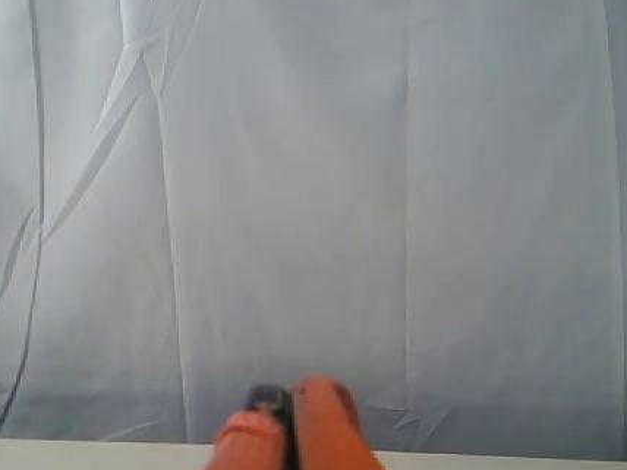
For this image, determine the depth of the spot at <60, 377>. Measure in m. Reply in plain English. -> Measured from the camera, the spot at <60, 377> is 0.811 m away.
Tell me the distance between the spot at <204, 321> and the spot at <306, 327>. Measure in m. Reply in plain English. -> The spot at <204, 321> and the spot at <306, 327> sit about 0.110 m from each other.
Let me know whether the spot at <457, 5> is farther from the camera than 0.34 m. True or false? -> true
